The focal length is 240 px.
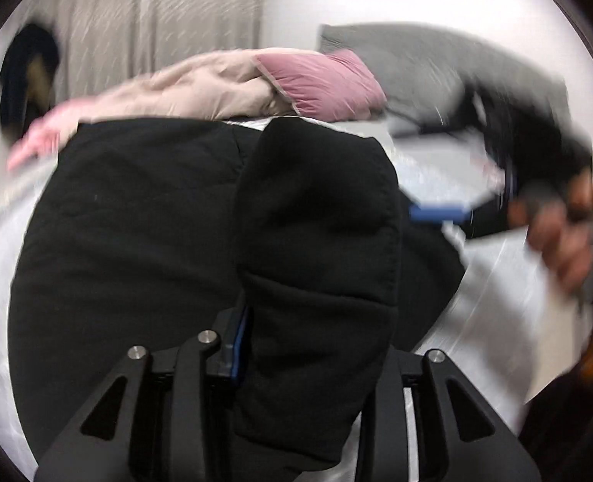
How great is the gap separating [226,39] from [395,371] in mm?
2759

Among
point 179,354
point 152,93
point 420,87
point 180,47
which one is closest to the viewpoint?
point 179,354

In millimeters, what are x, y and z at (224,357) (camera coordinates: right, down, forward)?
(-24, 39, 71)

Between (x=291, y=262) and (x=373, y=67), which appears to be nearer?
(x=291, y=262)

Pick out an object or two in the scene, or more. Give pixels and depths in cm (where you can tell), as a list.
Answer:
- pink pillow [320, 80]: 76.4 cm
- pale bedspread [489, 301]
- large black garment [136, 239]
- grey blanket [432, 58]

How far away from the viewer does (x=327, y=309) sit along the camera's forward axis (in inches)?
2.65

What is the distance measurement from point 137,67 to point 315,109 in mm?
1934

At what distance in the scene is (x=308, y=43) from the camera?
164.8 centimetres

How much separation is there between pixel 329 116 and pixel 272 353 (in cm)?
87.0

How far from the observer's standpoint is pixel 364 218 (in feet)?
0.236

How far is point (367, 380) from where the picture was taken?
0.062 metres

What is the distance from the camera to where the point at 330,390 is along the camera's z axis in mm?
62

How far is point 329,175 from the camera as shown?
0.229 ft

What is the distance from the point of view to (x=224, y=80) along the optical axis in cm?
70.8

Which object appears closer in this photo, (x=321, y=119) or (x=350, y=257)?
(x=350, y=257)

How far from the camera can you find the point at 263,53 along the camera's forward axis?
0.692 m

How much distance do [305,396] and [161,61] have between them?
2517 mm

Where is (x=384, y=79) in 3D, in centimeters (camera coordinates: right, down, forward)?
(52.9, -95.3, 110.4)
